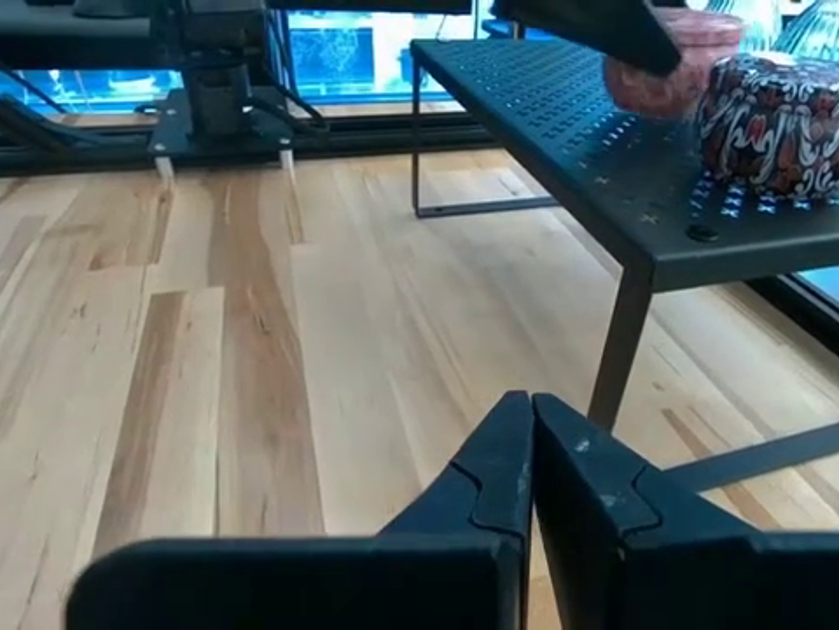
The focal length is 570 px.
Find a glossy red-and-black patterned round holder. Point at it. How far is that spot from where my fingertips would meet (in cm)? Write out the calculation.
Where the fingertips would meet: at (539, 416), depth ~ 10.9 cm
Glossy red-and-black patterned round holder: at (794, 112), depth ~ 18.1 cm
Forward = object depth - fingertip depth = 18.1 - 10.9 = 7.2 cm
Right of the fingertips ~ 8.9 cm
Down from the fingertips ~ -8.4 cm
Distance = sqrt(forward**2 + right**2 + down**2) = sqrt(7.2**2 + 8.9**2 + (-8.4)**2) = 14.2 cm
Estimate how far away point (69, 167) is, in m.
0.506
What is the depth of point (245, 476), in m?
0.257
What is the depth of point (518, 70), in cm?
34.5
